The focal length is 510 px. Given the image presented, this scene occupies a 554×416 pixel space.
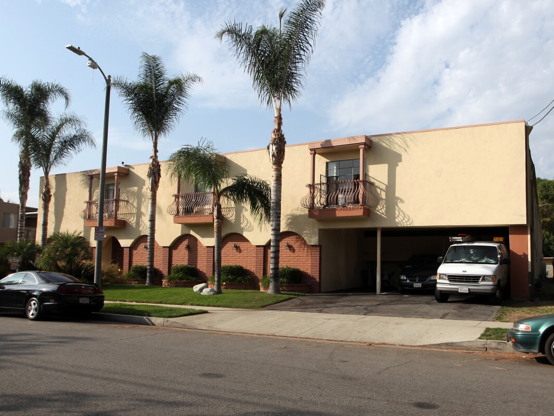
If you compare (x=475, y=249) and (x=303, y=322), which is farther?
(x=475, y=249)

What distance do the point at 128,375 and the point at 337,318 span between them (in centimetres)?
730

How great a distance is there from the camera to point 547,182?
56.6 m

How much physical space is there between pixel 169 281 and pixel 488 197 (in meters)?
13.5

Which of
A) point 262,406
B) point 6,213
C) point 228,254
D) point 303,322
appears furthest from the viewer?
point 6,213

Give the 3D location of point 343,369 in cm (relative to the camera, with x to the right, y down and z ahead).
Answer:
(101, 244, 766)

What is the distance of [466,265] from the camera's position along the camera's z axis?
14741 mm

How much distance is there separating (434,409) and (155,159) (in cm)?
1910

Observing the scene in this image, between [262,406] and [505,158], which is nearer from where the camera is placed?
[262,406]

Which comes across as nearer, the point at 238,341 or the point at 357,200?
the point at 238,341

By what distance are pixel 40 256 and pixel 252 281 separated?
9504 mm

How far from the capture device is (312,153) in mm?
19451

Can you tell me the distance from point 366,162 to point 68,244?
1288 cm

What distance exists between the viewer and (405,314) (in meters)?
13.6

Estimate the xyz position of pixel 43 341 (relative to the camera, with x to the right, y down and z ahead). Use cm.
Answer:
(-444, 253, 983)

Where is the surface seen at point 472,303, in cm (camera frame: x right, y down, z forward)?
(593, 288, 1524)

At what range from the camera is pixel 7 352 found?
8.45m

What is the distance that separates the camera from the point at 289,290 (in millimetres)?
19291

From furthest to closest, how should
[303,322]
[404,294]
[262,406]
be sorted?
[404,294] > [303,322] > [262,406]

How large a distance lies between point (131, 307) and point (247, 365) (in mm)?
8540

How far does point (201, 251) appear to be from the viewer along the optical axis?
2257 cm

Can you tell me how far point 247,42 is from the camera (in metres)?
17.5

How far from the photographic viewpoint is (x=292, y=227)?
20.1 meters
